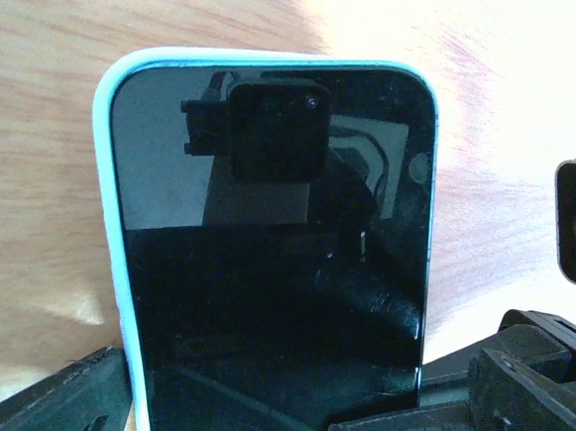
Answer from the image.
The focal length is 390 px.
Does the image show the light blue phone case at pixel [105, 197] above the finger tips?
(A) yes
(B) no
(A)
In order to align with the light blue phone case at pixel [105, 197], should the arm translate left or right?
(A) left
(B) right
(A)
